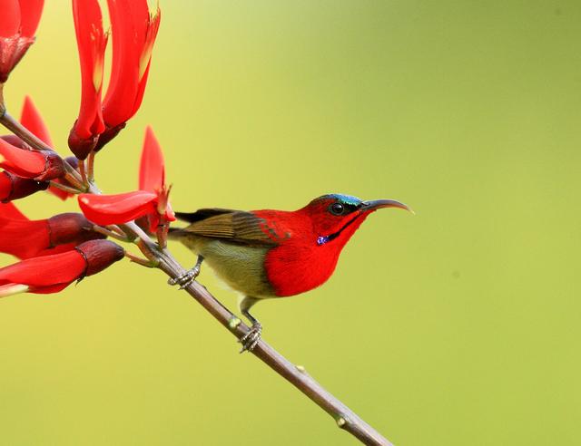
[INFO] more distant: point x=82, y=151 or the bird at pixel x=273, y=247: the bird at pixel x=273, y=247
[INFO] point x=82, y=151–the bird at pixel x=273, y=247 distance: 9.5 cm
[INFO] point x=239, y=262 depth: 45.1 cm
